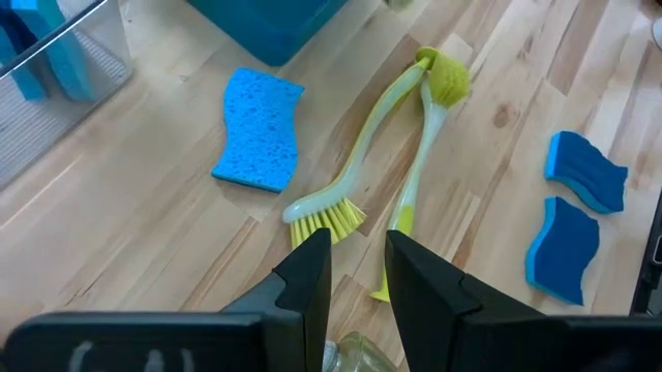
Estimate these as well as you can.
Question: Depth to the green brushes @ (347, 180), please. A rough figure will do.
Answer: The camera is 0.31 metres from the green brushes @ (347, 180).

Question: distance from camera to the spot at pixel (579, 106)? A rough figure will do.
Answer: Its depth is about 0.45 metres.

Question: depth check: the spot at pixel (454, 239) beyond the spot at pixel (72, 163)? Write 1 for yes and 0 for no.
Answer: 1

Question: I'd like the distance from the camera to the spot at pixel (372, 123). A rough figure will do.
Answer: Estimated at 0.33 metres.

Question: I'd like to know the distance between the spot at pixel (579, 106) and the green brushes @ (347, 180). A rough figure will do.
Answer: They're about 0.37 metres apart.

